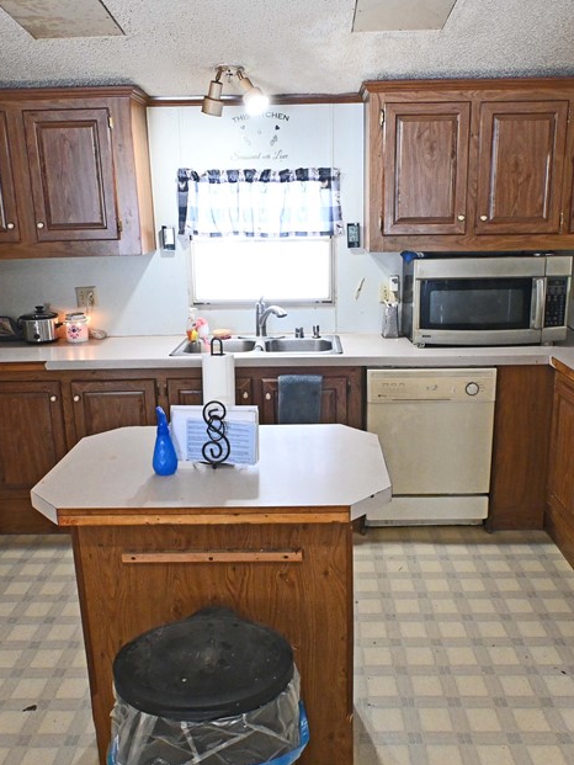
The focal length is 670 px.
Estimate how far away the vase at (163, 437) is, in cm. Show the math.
Edge pixels: (161, 407), (160, 476)
Real span ≈ 19.3 cm
Apparent span = sqrt((161 - 160)^2 + (476 - 407)^2) = 69 px
Depth = focal length * real span / apparent span = 670 * 19.3 / 69 = 187.4 cm
